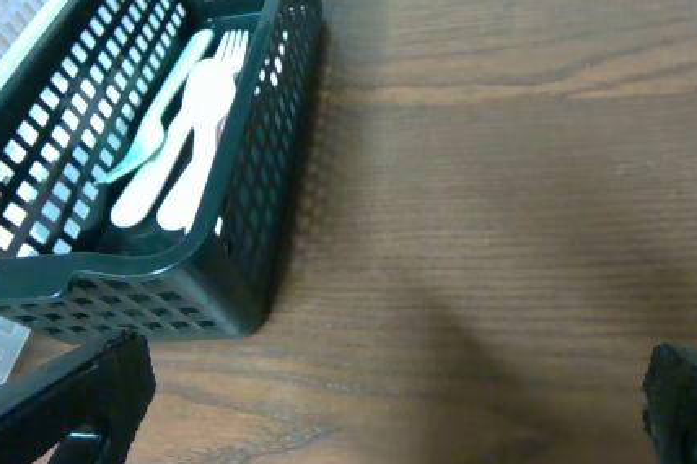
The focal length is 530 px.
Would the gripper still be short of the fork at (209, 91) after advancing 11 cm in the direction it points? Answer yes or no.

yes

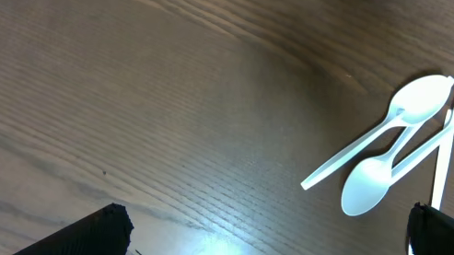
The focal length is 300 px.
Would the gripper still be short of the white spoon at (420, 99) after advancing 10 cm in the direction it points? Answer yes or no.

yes

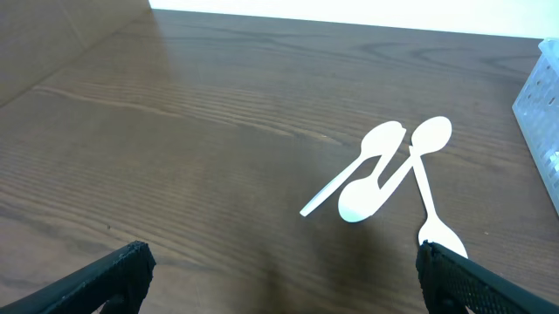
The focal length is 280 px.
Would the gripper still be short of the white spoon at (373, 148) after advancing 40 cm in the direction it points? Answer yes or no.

no

